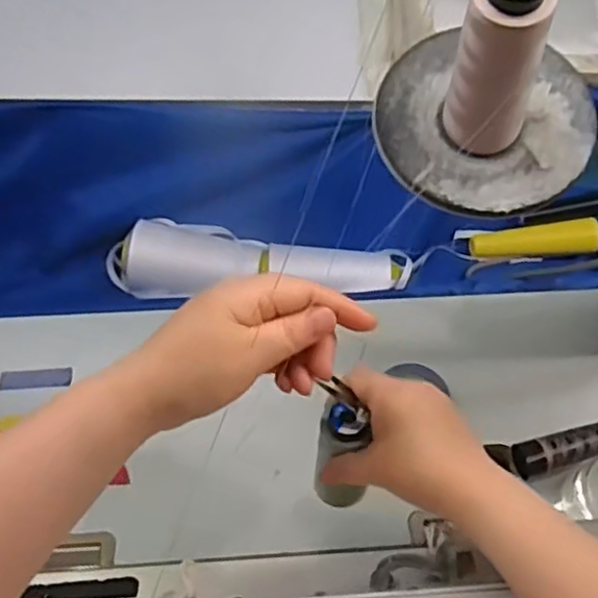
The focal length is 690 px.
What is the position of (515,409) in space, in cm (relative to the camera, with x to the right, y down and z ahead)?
(21.4, 11.0, 66.9)

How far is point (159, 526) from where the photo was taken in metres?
0.62

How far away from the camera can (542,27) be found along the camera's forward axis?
319 mm

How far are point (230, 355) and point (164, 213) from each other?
0.60 metres

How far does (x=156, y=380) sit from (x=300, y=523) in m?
0.32

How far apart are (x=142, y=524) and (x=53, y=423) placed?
0.32m

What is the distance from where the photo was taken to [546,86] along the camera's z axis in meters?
0.41

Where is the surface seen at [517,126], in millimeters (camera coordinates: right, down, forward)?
(125, -98, 396)

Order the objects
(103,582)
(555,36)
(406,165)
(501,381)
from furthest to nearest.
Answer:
(555,36)
(501,381)
(103,582)
(406,165)

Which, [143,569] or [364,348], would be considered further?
[364,348]

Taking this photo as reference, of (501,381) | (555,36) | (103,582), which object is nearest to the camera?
(103,582)

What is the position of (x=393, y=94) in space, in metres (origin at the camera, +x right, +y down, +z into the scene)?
(0.056, -0.119, 0.412)

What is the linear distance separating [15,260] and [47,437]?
0.61 meters

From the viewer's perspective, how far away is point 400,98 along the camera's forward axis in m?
0.41

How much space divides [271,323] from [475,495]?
15.7cm

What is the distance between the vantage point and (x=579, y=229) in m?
0.92

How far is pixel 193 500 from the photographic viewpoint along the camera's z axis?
2.055 feet

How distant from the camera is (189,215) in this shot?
92.3 centimetres

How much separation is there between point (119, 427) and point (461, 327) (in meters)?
0.40

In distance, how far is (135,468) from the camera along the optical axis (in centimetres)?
63.5

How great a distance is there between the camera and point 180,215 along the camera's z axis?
0.92 m

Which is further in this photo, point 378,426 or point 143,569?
point 143,569
